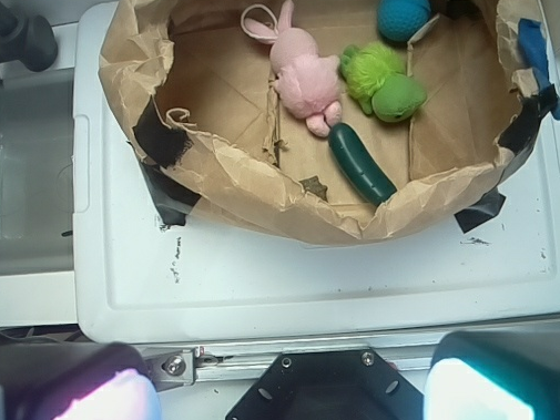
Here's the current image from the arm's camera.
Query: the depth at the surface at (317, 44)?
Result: 0.310 meters
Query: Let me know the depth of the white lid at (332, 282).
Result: 0.278 meters
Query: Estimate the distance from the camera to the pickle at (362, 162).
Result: 0.274 meters
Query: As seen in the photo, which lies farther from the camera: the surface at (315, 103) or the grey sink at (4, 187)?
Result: the grey sink at (4, 187)
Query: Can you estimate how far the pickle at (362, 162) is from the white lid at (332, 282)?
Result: 0.093 meters
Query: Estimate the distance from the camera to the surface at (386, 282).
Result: 0.277 meters
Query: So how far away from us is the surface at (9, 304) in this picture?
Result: 0.308 meters
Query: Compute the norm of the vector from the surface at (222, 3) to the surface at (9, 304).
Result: 0.318 meters
